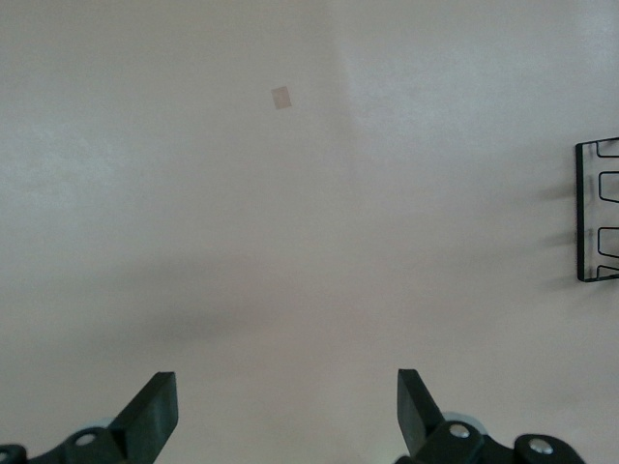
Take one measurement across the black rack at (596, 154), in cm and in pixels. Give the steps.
Physical span: about 22.9 cm
Edges: (597, 140), (597, 280)
Apparent span = 280 - 140 = 140 px
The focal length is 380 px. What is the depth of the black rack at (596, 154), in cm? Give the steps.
Depth = focal length * physical span / apparent span = 380 * 22.9 / 140 = 62.2 cm
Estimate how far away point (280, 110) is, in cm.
55.3
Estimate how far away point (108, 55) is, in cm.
52.9
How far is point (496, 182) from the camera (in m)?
0.587
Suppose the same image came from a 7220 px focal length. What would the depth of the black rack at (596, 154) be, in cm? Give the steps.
Depth = focal length * physical span / apparent span = 7220 * 22.9 / 140 = 1181.0 cm
